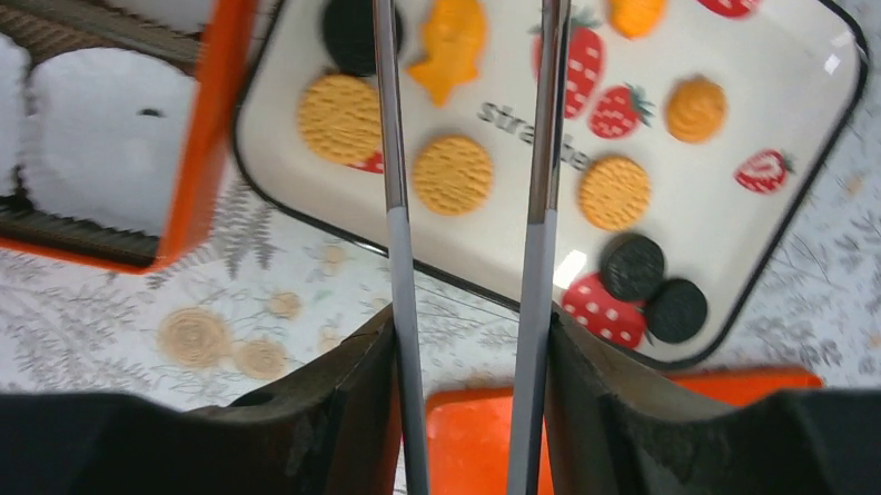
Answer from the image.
Would moving the round cookie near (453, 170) a bit to the left, as the camera sees it, bring it sideways closer to the swirl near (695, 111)?
No.
Would pulling the swirl to the left bring it closer to the centre of the photo?
Yes.
